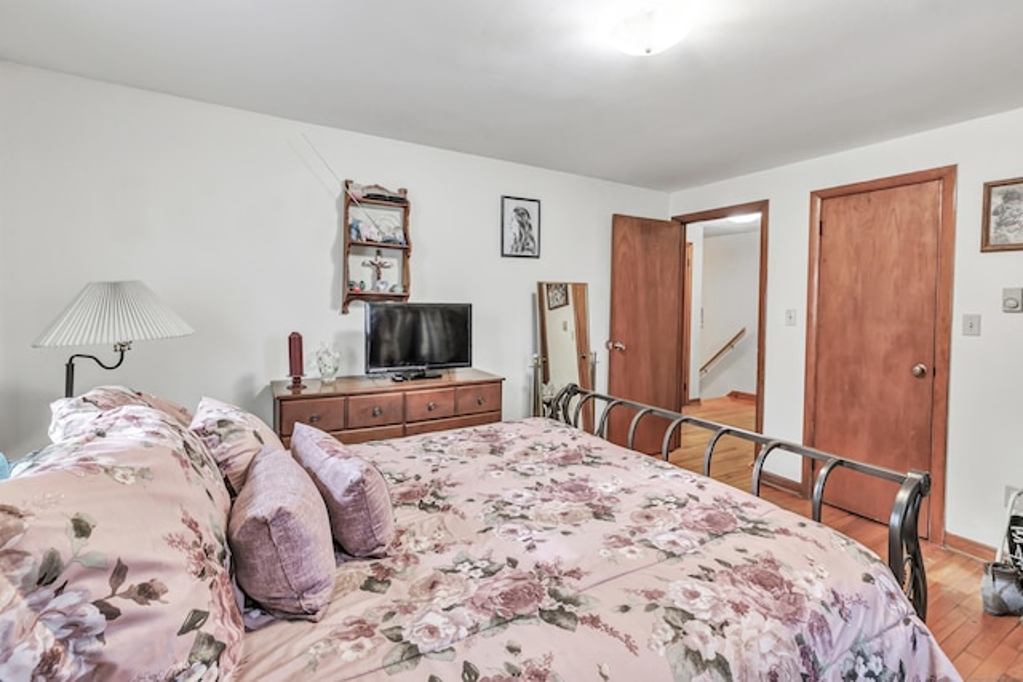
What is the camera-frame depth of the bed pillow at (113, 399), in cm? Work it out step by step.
Opposite edges: (47, 432), (190, 414)
Real span across the view ≈ 37.5 cm
Span in pixels = √((190 - 47)² + (432 - 414)²) = 144 px
Focal length ≈ 490 px
Depth = focal length × real span / span in pixels = 490 × 37.5 / 144 = 127.6 cm
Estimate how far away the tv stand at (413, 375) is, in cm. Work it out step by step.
Opposite edges: (390, 377), (441, 372)
Real span across the view ≈ 31.6 cm
Span in pixels = √((441 - 390)² + (377 - 372)²) = 51 px
Depth = focal length × real span / span in pixels = 490 × 31.6 / 51 = 303.6 cm
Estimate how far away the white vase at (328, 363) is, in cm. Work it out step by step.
Opposite edges: (326, 343), (326, 382)
Real span across the view ≈ 22.5 cm
Span in pixels = 382 - 343 = 39 px
Depth = focal length × real span / span in pixels = 490 × 22.5 / 39 = 282.7 cm
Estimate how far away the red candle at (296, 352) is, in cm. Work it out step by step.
Opposite edges: (295, 331), (296, 378)
Real span across the view ≈ 25.2 cm
Span in pixels = √((296 - 295)² + (378 - 331)²) = 47 px
Depth = focal length × real span / span in pixels = 490 × 25.2 / 47 = 262.7 cm
